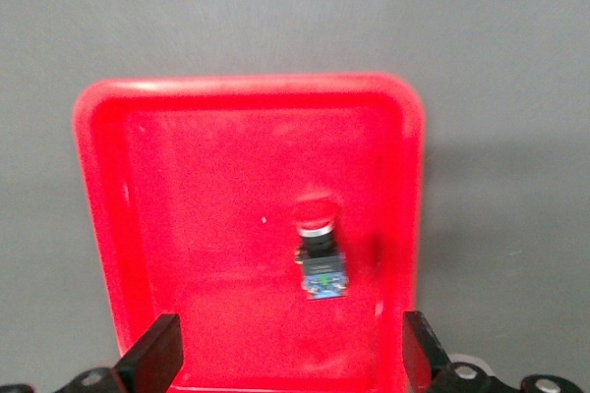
Find the red tray and give the pixel.
[197, 199]
